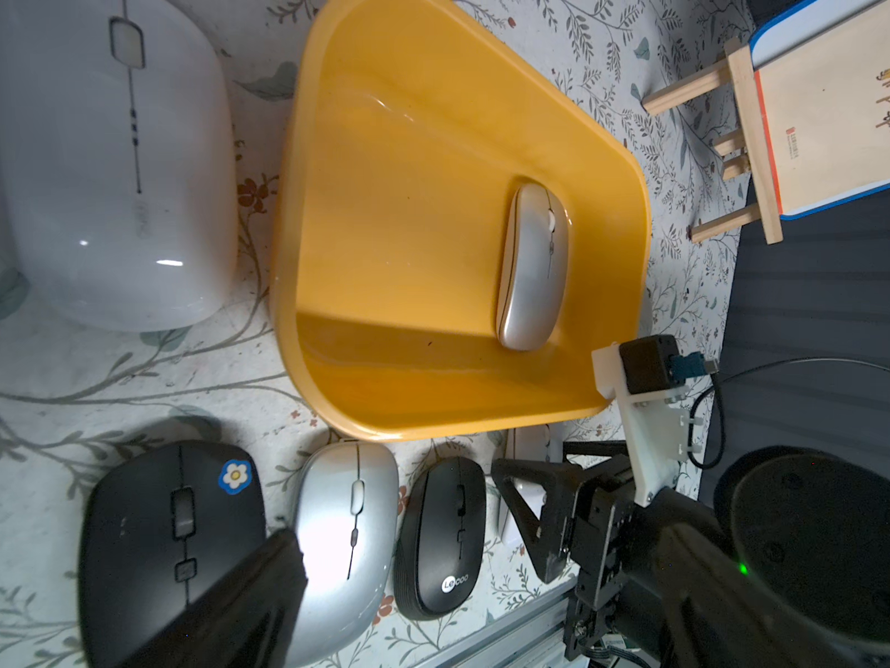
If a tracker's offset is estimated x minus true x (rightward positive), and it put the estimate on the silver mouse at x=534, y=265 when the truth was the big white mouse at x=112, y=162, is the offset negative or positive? positive
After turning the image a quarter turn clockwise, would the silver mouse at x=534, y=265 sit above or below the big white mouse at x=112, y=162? below
